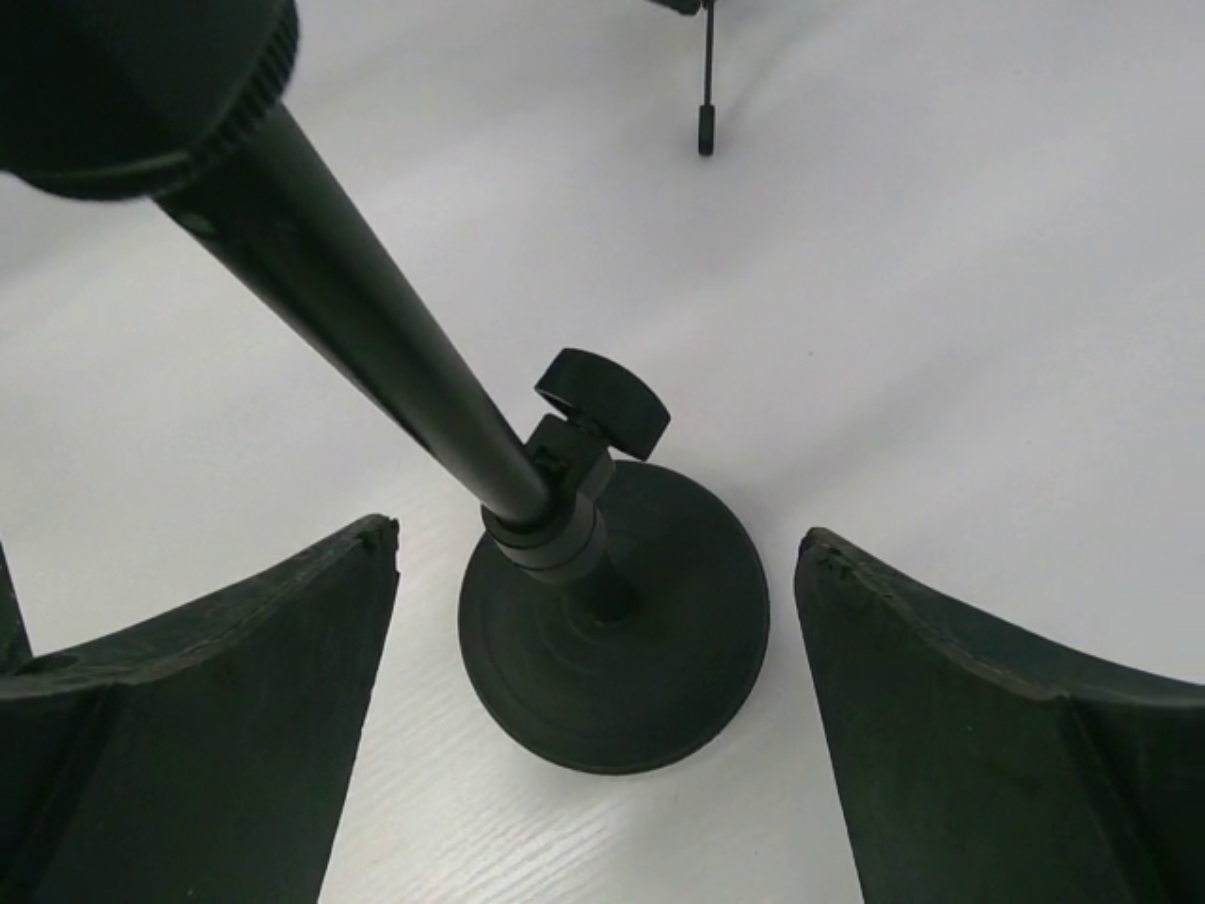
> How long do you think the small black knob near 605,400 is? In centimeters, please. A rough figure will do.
About 3cm
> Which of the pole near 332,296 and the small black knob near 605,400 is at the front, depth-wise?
The pole
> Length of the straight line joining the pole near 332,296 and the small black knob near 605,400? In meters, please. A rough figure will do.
About 0.09m
